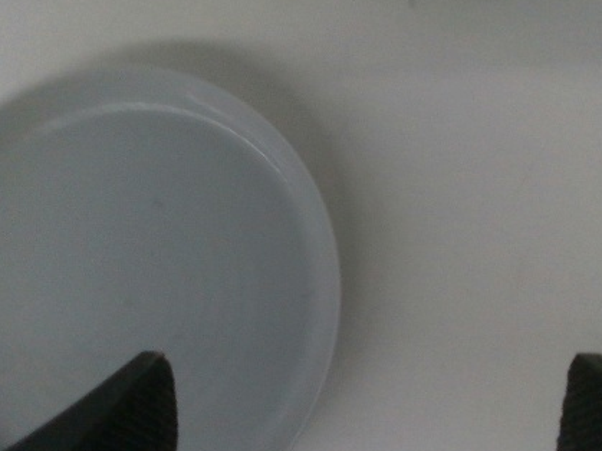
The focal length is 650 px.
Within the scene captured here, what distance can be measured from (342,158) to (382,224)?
0.105 feet

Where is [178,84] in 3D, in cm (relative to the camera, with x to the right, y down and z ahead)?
(-5.1, -5.9, 27.4)

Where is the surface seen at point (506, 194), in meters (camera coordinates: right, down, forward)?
(0.081, -0.012, 0.251)

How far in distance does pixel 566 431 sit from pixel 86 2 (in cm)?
27.6

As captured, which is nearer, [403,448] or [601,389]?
[601,389]

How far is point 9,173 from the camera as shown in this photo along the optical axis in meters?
0.291

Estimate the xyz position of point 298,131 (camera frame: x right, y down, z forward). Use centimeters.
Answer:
(-0.1, -3.9, 27.0)

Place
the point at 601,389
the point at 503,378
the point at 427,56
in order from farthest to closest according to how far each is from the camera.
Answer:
the point at 427,56
the point at 503,378
the point at 601,389

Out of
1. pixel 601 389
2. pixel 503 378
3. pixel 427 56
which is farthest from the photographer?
pixel 427 56

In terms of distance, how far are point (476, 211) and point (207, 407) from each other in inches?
5.13

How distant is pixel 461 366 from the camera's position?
245 millimetres

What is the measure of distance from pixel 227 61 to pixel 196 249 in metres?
0.082

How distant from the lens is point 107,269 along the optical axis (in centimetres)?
27.7

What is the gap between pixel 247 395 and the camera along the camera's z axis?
254 mm

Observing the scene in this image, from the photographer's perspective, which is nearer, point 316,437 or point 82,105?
point 316,437

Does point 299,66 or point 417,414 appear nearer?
point 417,414

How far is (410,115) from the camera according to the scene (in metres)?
0.264

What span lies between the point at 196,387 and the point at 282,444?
1.68 inches

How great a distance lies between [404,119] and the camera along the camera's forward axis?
0.264 metres

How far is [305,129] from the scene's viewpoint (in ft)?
0.885

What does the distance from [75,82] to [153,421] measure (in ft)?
0.679

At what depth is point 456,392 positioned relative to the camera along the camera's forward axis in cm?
24.4

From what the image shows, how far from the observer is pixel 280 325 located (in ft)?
0.843
